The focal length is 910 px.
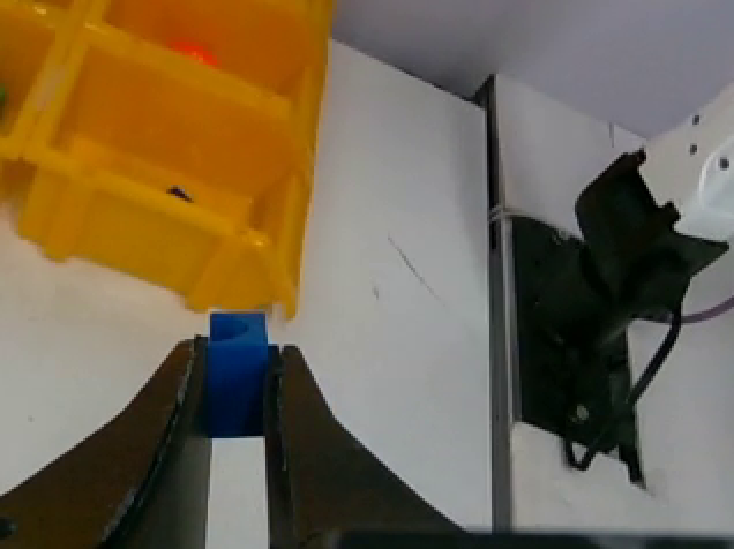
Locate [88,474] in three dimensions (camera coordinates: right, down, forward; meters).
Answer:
(-0.028, 0.020, 0.088)

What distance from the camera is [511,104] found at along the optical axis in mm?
849

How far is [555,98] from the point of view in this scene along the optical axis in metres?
0.891

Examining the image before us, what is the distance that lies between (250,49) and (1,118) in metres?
0.201

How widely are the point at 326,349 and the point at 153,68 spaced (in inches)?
8.08

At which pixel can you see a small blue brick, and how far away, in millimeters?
(241, 379), 139 millimeters

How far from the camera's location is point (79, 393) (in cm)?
47.4

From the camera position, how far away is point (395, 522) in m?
0.078

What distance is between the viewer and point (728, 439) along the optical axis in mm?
725

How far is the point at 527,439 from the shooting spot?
0.604m

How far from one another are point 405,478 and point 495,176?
320 millimetres

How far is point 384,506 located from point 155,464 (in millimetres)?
25

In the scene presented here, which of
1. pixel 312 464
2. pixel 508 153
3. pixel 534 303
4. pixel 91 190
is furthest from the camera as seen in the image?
pixel 508 153

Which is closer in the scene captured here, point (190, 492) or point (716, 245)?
point (190, 492)

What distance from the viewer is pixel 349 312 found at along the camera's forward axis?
606 millimetres

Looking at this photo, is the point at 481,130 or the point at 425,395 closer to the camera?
the point at 425,395

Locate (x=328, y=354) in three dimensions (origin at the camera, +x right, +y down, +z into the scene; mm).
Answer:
(-25, 50, 571)

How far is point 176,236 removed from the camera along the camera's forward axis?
50.0cm
